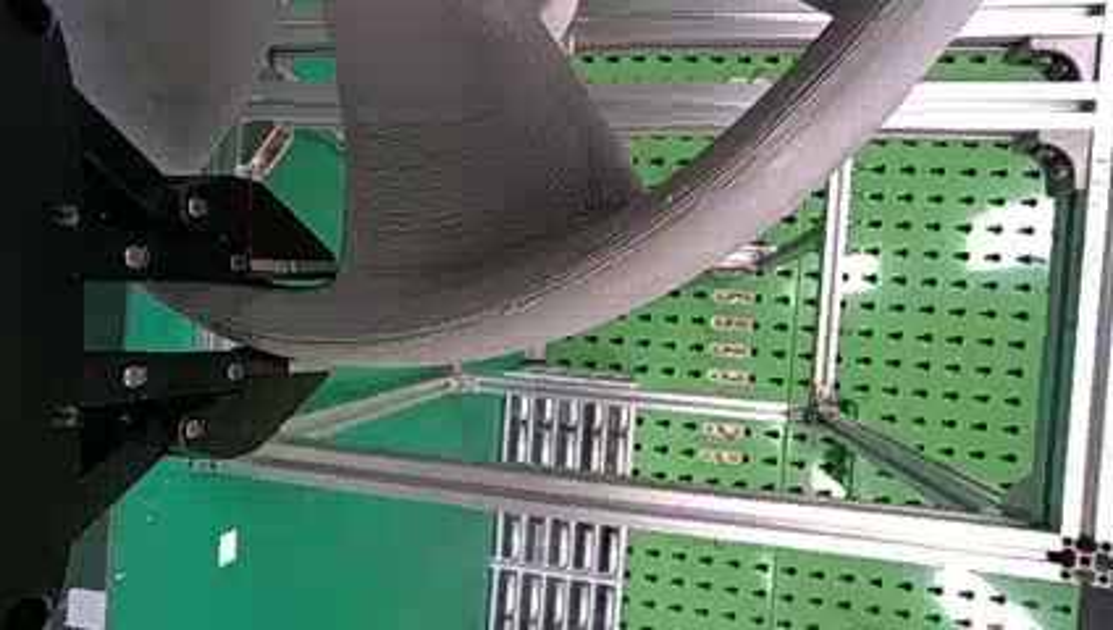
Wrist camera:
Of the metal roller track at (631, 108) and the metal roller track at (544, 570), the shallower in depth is the metal roller track at (631, 108).
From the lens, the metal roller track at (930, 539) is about 25 cm away.
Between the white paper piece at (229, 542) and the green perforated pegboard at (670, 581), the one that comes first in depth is the white paper piece.
